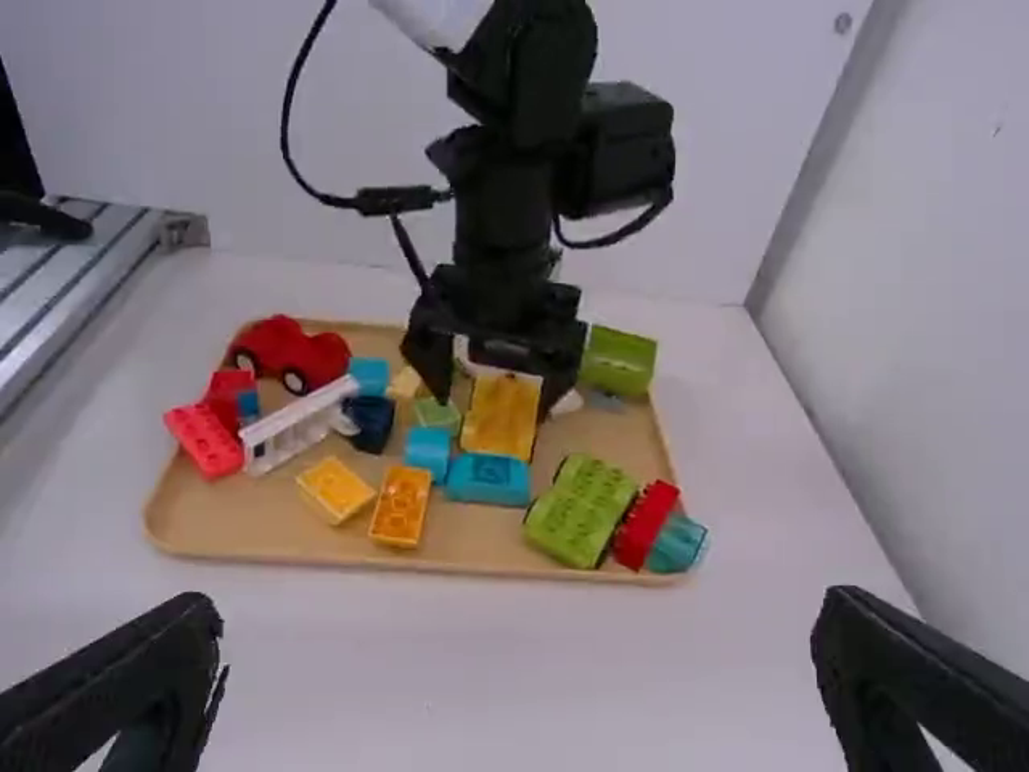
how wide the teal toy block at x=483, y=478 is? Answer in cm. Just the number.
3.5

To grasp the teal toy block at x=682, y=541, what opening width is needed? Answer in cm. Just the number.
3.0

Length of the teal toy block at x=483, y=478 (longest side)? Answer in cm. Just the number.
6.0

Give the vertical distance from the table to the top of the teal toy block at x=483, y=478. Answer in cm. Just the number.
2.6

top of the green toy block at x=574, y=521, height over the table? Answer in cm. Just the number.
3.2

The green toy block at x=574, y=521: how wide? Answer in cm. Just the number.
5.4

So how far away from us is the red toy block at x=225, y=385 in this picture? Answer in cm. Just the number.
48.7

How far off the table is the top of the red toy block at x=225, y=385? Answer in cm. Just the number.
3.8

